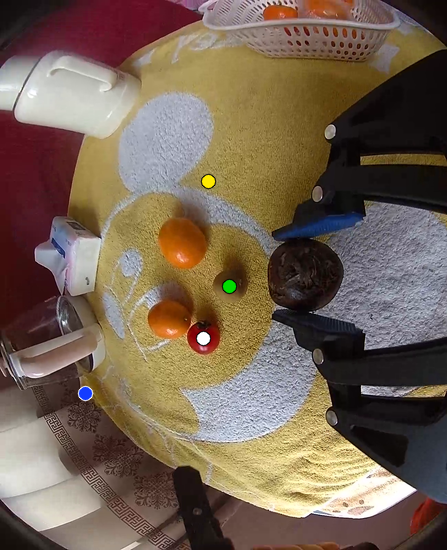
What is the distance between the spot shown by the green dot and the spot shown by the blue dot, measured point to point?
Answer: My estimate is 43.8cm.
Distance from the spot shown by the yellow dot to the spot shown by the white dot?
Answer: Roughly 13.5cm.
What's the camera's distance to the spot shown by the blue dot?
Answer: I'd say 33.6cm.
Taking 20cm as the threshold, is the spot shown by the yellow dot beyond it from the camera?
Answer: No
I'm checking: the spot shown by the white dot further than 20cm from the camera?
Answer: No
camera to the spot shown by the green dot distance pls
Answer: That's 15.1cm.
